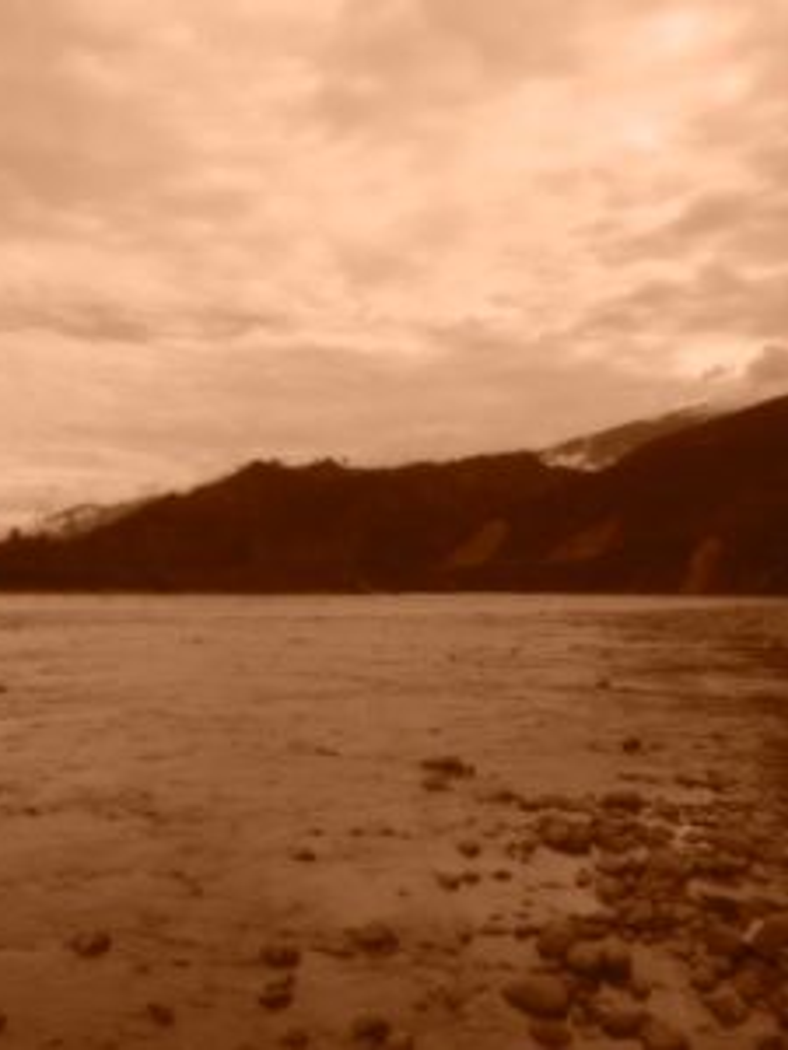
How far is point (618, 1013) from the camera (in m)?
2.826
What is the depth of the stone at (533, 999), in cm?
304.1
